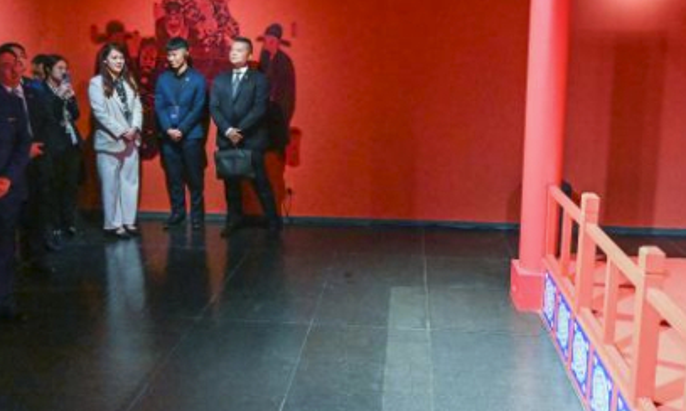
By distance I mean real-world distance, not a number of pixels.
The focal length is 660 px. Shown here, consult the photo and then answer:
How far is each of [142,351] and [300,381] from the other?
89 centimetres

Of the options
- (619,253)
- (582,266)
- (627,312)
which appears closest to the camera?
(619,253)

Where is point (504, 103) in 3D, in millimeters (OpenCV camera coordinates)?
(1371, -872, 5497)

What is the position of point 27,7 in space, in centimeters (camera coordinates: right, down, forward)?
(-279, -176, 570)

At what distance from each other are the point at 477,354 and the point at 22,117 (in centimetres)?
274

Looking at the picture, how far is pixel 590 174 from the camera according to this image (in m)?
5.56

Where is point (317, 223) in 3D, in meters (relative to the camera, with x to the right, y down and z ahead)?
(-0.23, 0.14, 5.95)

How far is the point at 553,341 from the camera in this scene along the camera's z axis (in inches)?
143

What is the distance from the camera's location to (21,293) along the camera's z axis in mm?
4216

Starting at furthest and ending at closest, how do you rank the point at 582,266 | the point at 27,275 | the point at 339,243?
1. the point at 339,243
2. the point at 27,275
3. the point at 582,266

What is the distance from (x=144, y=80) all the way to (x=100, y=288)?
2.18 m

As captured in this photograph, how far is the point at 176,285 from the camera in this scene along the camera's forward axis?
440 cm

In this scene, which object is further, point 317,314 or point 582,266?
point 317,314

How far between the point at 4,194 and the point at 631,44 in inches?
183

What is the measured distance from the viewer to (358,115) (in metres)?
5.67

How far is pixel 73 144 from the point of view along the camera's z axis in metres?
5.15

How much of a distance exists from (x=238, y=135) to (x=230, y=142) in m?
0.11

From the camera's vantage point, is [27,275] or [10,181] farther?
[27,275]

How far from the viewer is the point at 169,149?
5555 mm

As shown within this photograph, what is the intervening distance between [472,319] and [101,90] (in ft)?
11.0

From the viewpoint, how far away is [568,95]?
5.40 metres

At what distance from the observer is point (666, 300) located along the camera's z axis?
215cm

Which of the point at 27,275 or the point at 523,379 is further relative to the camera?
the point at 27,275
